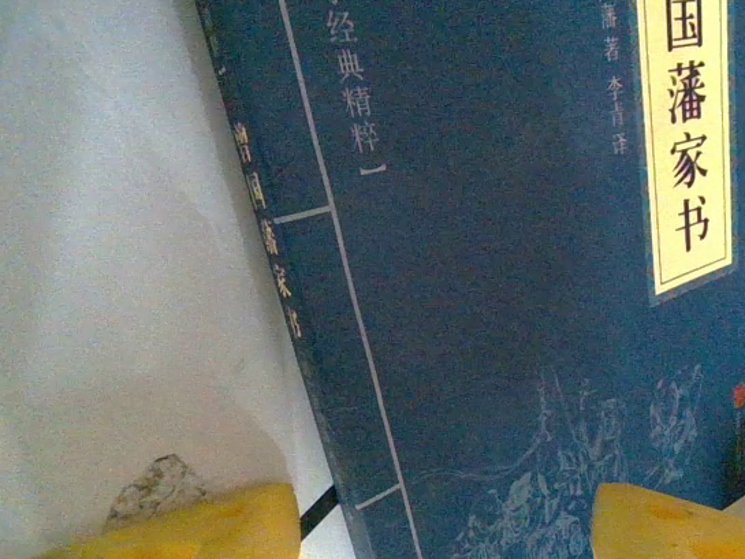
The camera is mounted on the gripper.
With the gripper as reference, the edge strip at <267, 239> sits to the left.
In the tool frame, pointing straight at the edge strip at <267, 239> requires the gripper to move up.
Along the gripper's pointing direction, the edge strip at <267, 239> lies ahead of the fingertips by 7 mm.
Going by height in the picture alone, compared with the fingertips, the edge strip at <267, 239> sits higher.
